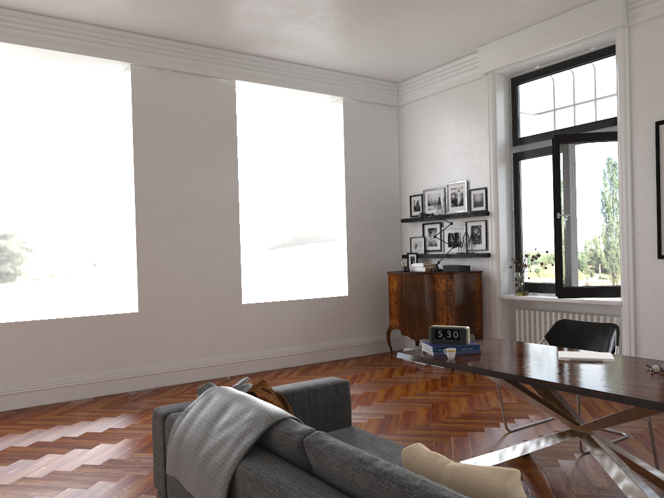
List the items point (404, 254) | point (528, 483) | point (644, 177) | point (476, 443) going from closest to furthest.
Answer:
point (528, 483) < point (476, 443) < point (644, 177) < point (404, 254)

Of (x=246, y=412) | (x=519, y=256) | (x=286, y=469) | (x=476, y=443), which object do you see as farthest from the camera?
(x=519, y=256)

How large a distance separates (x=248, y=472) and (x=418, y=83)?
7029mm

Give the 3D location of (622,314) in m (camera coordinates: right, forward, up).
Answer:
(2.97, 5.87, -0.54)

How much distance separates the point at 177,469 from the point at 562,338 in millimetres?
3387

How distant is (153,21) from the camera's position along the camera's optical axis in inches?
241

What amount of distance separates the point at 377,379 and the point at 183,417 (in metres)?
4.04

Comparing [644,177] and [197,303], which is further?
[197,303]

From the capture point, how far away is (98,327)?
6218 mm

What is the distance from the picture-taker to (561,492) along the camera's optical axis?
3.45 metres

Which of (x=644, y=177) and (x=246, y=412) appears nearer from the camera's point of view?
(x=246, y=412)

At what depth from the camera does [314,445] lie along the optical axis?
216 cm

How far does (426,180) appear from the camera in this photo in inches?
322

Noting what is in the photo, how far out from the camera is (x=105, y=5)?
5701 millimetres

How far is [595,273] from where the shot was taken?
6114 millimetres

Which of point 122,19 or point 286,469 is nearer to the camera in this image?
point 286,469

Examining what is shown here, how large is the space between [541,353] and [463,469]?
7.86 ft

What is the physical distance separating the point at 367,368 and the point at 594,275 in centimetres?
290

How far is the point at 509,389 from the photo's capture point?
12.3 ft

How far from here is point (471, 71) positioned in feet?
24.2

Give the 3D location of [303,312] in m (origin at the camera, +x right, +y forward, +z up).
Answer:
(-0.38, 7.69, -0.68)

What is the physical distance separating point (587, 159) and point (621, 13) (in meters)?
1.44

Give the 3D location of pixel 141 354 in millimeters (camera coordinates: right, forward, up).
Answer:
(-2145, 6480, -1046)
